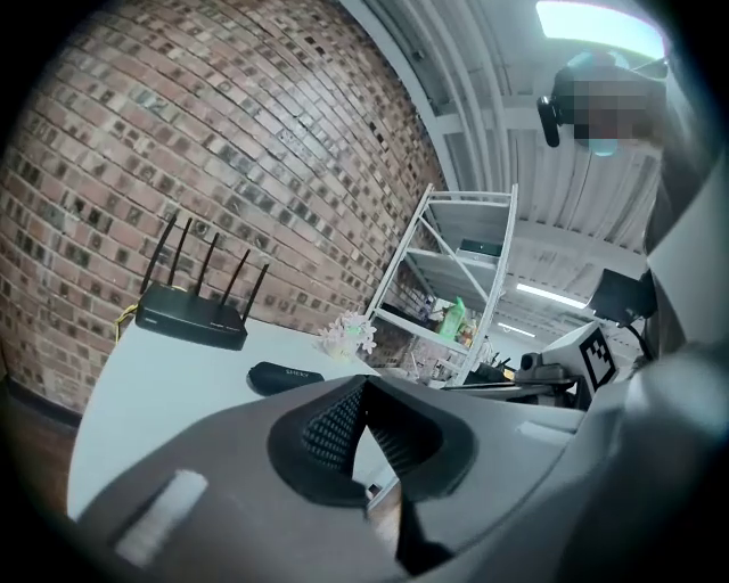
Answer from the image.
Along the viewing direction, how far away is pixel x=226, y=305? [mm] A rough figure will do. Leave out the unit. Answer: 425
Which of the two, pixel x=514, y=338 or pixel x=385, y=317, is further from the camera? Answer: pixel x=514, y=338
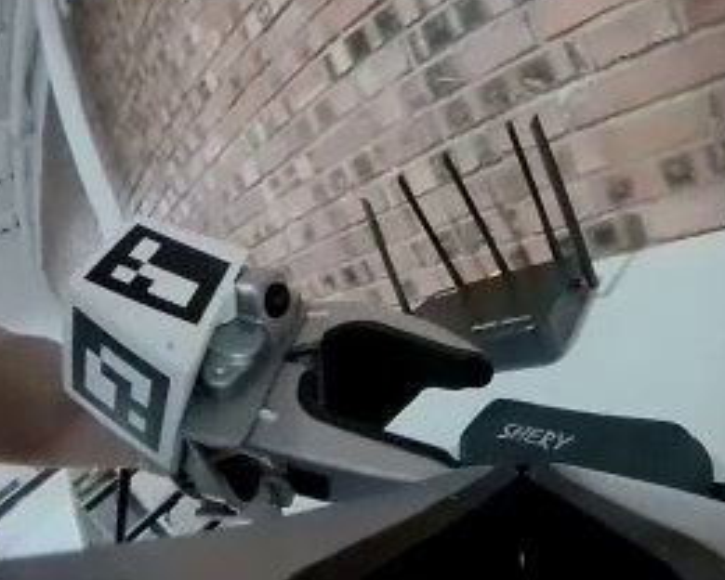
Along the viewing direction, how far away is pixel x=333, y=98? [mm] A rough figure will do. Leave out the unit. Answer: 721
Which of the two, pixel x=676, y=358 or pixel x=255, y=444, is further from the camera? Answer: pixel x=676, y=358
